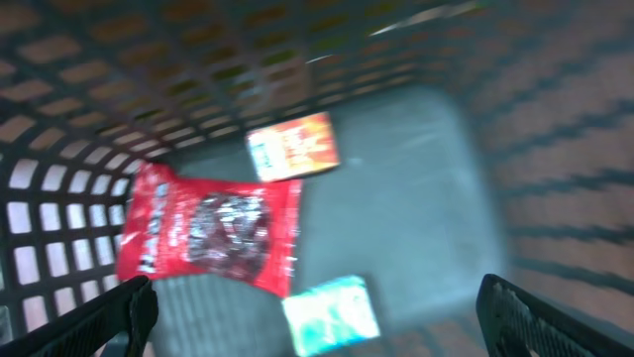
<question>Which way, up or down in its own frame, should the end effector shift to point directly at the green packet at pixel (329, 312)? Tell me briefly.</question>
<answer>It's down.</answer>
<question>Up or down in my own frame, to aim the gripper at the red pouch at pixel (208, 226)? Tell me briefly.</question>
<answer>It's down in the gripper's frame.</answer>
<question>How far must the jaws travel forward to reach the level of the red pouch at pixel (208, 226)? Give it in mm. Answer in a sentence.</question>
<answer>For the fingertips to be even with the red pouch at pixel (208, 226), the arm must advance 185 mm.</answer>
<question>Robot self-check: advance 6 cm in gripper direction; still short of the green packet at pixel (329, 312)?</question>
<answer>yes</answer>
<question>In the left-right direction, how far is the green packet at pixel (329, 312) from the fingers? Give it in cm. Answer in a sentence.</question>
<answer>The left/right displacement of the green packet at pixel (329, 312) relative to the tool tip is 1.1 cm to the right.</answer>
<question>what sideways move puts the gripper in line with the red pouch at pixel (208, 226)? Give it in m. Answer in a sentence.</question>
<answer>To be in line with the red pouch at pixel (208, 226), the fingertips should slide 0.104 m to the left.</answer>
